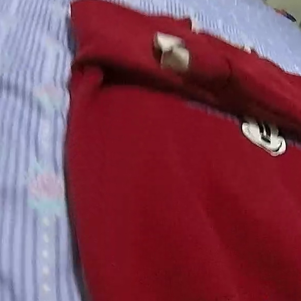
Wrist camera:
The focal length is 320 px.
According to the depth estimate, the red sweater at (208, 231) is 19 cm from the camera.
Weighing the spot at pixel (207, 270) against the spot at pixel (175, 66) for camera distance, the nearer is the spot at pixel (207, 270).
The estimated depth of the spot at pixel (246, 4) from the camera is 85 cm.
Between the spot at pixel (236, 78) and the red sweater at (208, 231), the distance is 16 cm.
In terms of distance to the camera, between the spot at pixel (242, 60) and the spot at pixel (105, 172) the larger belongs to the spot at pixel (242, 60).
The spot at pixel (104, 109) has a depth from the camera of 22 cm.
